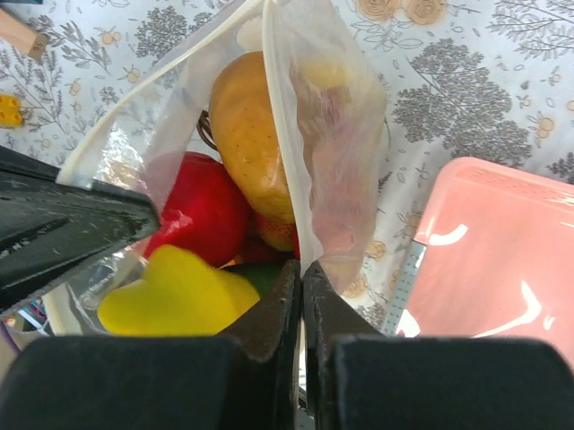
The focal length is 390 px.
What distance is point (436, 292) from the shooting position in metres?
0.340

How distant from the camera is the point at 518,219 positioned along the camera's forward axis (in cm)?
31.8

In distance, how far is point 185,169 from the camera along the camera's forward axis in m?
0.210

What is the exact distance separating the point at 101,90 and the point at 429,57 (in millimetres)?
320

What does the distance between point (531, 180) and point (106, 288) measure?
0.849 feet

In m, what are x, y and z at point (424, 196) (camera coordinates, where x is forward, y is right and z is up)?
(0.338, 0.122, 0.016)

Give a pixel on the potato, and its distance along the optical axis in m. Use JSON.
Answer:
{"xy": [248, 126], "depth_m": 0.179}

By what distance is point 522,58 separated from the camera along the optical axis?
31.1 centimetres

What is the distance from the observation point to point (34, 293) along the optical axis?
0.162 metres

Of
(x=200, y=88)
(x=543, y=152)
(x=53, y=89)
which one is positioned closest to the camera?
(x=200, y=88)

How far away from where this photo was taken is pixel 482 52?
1.041 ft

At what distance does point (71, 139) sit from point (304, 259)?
1.245 ft

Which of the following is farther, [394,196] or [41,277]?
[394,196]

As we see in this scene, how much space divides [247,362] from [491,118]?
13.60 inches

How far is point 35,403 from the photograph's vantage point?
0.103ft

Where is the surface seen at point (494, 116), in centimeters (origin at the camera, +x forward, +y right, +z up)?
(31.9, 17.6, 8.3)

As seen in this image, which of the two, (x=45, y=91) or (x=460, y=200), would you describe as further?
(x=45, y=91)

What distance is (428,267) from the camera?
34.0 centimetres
